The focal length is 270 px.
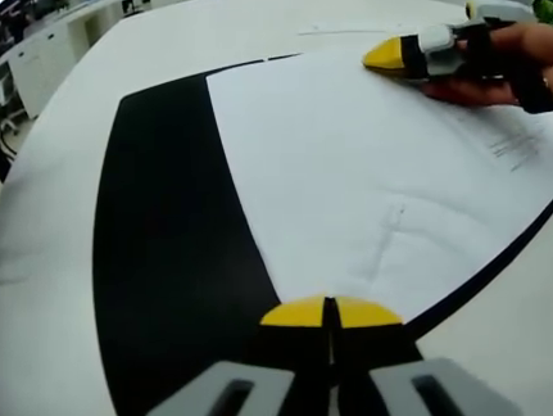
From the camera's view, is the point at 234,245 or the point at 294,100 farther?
the point at 294,100

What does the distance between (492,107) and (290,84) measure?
227mm

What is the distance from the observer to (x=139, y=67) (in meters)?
0.328

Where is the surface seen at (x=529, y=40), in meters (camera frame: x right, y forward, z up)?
(0.184, 0.103, 0.122)

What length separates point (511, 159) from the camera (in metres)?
0.163

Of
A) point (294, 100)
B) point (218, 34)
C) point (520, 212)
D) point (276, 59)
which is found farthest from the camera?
point (218, 34)

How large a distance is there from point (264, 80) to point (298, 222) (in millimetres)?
176

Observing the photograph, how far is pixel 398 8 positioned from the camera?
0.560 metres

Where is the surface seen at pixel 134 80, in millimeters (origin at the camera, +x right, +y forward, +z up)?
(-202, 301, 160)

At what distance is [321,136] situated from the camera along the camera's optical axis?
0.647 feet

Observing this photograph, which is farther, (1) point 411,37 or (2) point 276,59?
(2) point 276,59

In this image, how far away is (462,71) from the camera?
168 mm

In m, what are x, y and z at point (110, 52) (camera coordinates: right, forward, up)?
(-0.362, 0.412, 0.294)

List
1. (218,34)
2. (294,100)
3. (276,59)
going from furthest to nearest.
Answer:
1. (218,34)
2. (276,59)
3. (294,100)

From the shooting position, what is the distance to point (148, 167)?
19.4 cm

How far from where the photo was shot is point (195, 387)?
57mm

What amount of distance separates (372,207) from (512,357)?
5.11 inches

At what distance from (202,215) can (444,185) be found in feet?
0.528

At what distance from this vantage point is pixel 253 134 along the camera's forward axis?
0.207 metres

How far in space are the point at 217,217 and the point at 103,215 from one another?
0.303 feet

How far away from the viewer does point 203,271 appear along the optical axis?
0.143 m

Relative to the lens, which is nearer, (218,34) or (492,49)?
(492,49)
